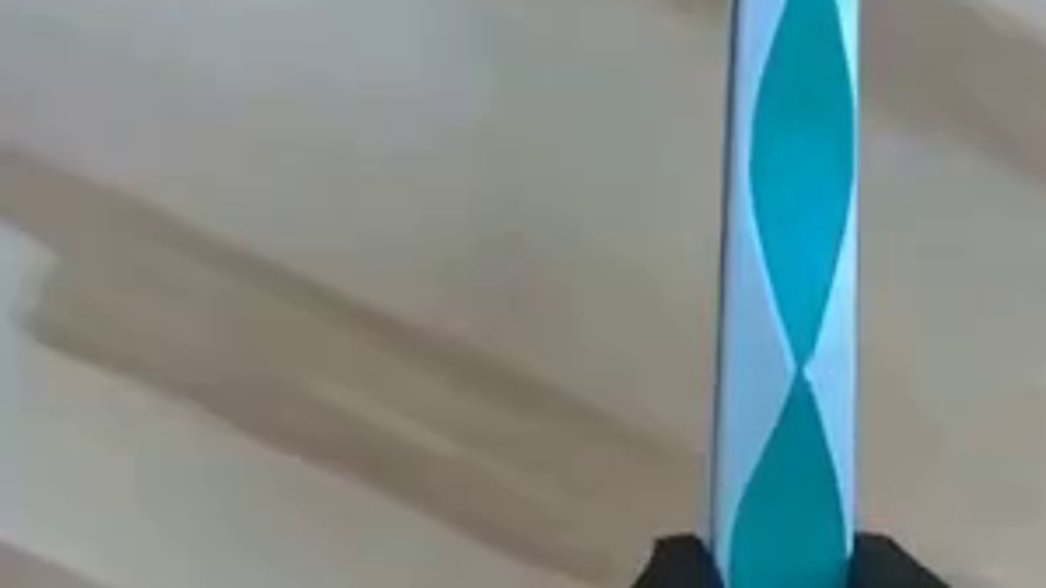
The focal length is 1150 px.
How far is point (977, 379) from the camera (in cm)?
16.3
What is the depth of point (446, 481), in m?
0.165
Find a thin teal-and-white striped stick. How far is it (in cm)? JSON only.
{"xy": [792, 201], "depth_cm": 9.2}
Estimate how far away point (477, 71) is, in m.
0.153
